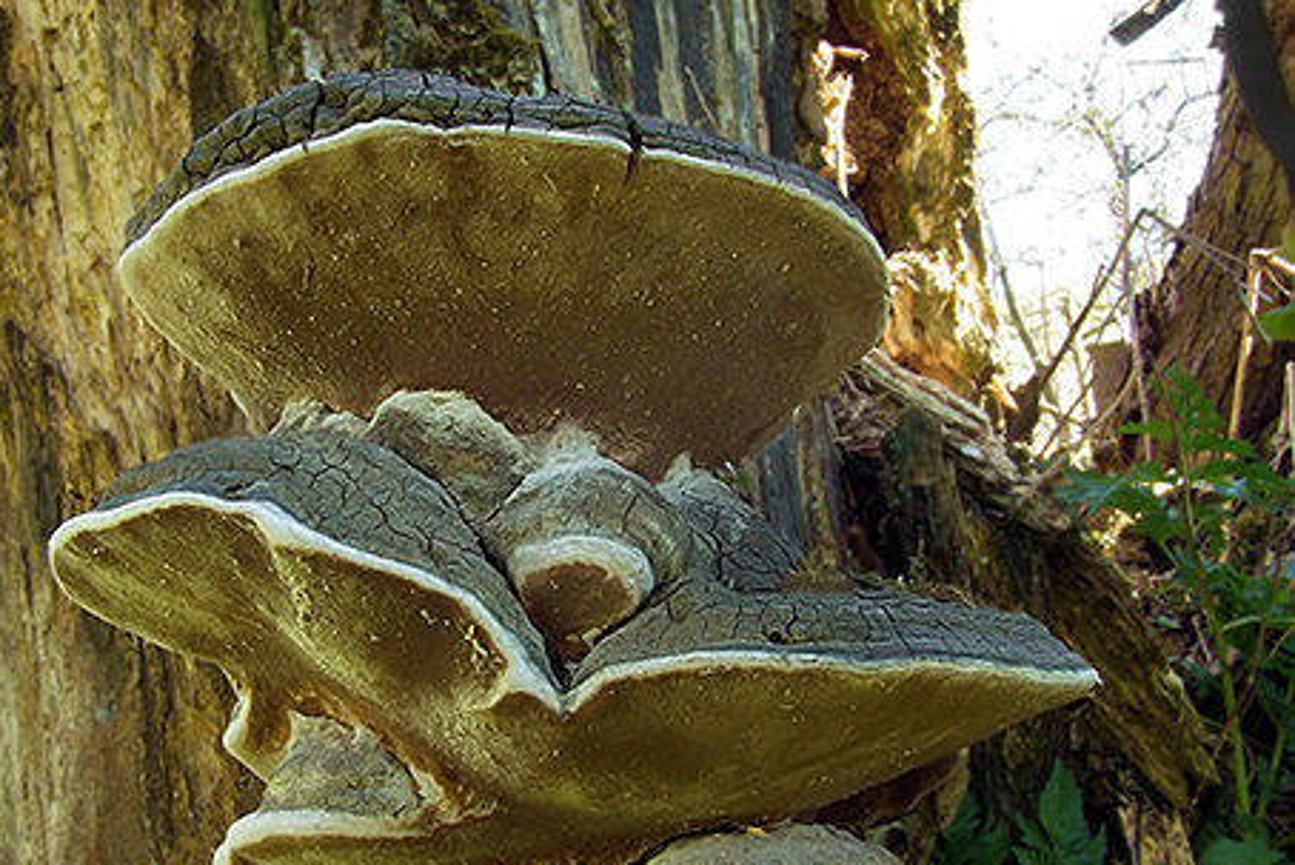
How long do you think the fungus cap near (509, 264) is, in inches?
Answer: 8.4
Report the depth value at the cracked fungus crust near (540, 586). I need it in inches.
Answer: 18.4
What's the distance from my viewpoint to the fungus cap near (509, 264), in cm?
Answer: 49.3
